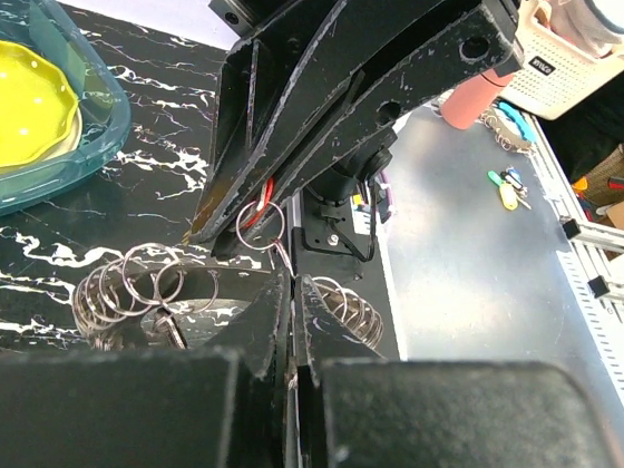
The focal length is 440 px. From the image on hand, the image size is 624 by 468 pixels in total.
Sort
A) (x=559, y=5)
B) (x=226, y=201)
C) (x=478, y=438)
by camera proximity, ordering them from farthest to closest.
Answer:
(x=559, y=5)
(x=226, y=201)
(x=478, y=438)

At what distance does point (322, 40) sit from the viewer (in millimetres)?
129

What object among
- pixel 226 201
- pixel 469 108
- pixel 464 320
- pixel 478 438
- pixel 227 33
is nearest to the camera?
pixel 478 438

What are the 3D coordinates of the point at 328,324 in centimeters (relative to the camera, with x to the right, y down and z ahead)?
(0.4, 2.0, 9.8)

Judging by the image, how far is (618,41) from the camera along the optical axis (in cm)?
81.8

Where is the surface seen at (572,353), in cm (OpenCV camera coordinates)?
(36.1, 16.6, 60.9)

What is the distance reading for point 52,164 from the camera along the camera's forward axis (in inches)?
14.40

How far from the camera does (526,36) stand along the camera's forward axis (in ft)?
2.751

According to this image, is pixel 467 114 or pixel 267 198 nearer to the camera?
pixel 267 198

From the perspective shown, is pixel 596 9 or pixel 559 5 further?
pixel 559 5

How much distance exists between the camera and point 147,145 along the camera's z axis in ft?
1.700

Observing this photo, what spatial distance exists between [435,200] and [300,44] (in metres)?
0.552

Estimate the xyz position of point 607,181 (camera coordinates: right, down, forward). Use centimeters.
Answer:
(149.2, -26.7, 220.2)

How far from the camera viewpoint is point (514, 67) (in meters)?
0.151

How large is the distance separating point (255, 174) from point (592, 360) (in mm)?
658

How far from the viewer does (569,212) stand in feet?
2.647

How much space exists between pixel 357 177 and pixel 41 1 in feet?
1.324

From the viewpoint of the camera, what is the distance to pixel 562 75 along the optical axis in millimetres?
902

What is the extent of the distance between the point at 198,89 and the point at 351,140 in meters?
0.515

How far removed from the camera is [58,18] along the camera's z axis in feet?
1.511

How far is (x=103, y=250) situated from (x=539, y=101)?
0.948 metres

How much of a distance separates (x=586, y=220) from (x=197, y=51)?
728 mm
